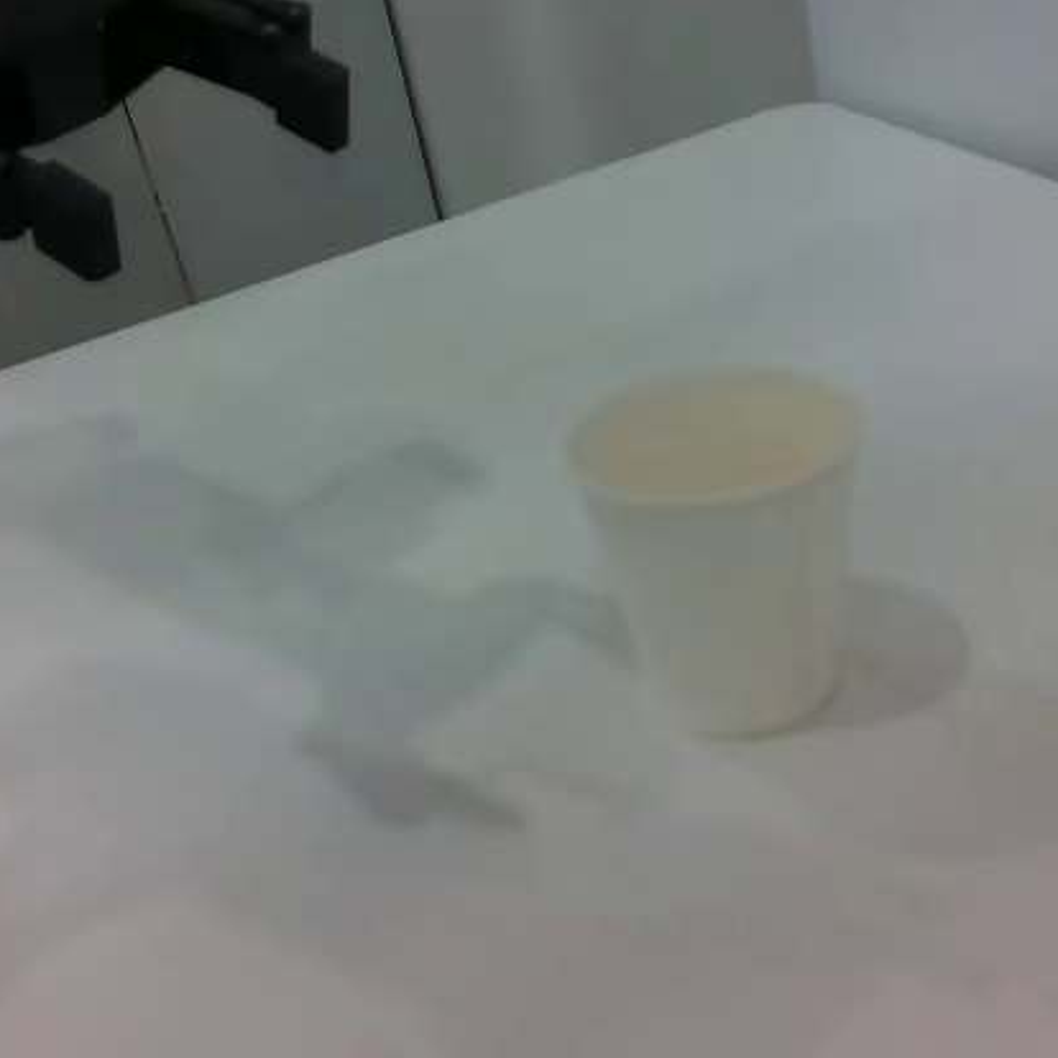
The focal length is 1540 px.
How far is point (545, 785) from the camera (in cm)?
40.9
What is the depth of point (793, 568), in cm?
37.3
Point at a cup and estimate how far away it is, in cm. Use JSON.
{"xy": [721, 545], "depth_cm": 36.6}
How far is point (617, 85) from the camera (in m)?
1.200
